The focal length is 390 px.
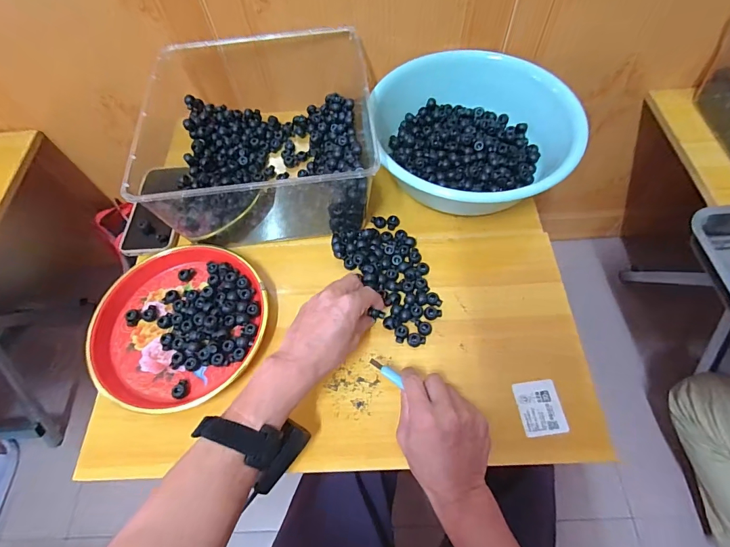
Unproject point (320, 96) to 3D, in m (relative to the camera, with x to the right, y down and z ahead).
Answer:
(-0.075, -0.300, 0.654)

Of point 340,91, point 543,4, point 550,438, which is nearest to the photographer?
point 550,438

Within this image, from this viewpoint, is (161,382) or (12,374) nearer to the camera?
(161,382)

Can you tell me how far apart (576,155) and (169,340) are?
0.564 meters

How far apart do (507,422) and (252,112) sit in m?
0.593

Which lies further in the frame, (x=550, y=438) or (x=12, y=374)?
(x=12, y=374)

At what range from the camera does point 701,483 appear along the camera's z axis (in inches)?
26.97

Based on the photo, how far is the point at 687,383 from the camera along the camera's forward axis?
70.7 centimetres

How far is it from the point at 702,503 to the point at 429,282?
2.339 ft

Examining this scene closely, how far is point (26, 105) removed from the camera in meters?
0.705

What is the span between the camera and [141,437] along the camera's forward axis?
1.529 ft

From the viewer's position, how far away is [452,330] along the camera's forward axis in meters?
0.491

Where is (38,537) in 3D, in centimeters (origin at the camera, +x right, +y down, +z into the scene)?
(-67.3, 54.6, 79.8)

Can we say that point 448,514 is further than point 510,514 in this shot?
No

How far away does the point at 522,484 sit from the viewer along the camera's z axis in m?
0.506

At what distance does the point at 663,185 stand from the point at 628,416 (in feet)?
1.697

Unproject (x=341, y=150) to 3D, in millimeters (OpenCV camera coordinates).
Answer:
(-35, -185, 583)

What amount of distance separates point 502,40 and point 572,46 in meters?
0.106

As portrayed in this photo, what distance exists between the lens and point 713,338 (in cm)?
76.3

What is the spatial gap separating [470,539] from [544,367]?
0.694ft

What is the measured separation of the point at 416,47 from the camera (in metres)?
0.587

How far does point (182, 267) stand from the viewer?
536 millimetres

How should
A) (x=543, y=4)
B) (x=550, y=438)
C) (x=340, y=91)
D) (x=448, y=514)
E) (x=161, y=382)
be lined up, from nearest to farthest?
(x=448, y=514)
(x=550, y=438)
(x=161, y=382)
(x=543, y=4)
(x=340, y=91)
